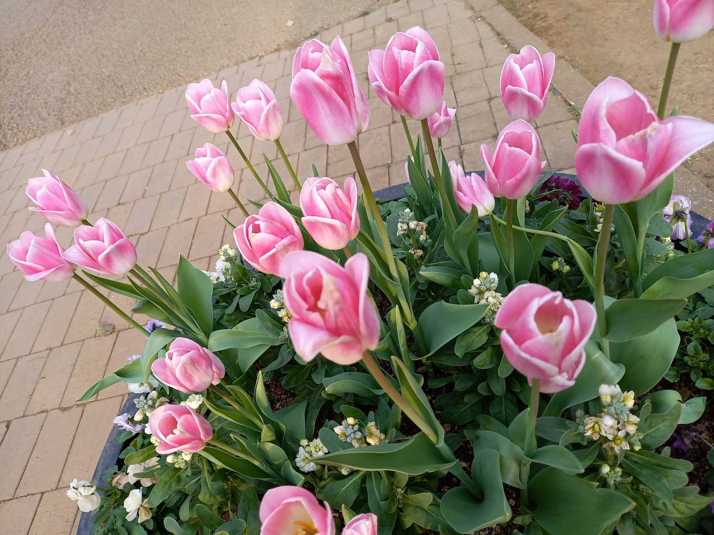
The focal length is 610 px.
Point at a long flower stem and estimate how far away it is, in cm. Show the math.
Location: (601, 274)
Edges: (605, 355), (607, 204)
Size in the image = sqrt((607 - 605)^2 + (355 - 204)^2) = 151 px
Actual size ≈ 10.5 cm
Distance from the camera = focal length * actual size / size in the image = 610 * 10.5 / 151 = 42.4 cm
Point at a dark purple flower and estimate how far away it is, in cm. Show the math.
Location: (561, 192)
Edges: (541, 185), (580, 198)
Size in the image = sqrt((580 - 541)^2 + (198 - 185)^2) = 41 px
Actual size ≈ 4.7 cm
Distance from the camera = focal length * actual size / size in the image = 610 * 4.7 / 41 = 69.9 cm
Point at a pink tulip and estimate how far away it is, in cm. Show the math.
Location: (329, 307)
Edges: (305, 251), (353, 362)
Size in the image = sqrt((353 - 305)^2 + (362 - 251)^2) = 121 px
Actual size ≈ 6.3 cm
Distance from the camera = focal length * actual size / size in the image = 610 * 6.3 / 121 = 31.8 cm
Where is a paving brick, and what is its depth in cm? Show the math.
Location: (50, 451)
Edges: (29, 493), (73, 407)
Size in the image = sqrt((73 - 29)^2 + (493 - 407)^2) = 97 px
Actual size ≈ 17.6 cm
Distance from the camera = focal length * actual size / size in the image = 610 * 17.6 / 97 = 110.7 cm
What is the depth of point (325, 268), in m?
0.31
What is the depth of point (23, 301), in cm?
143.6
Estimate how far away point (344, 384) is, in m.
0.52
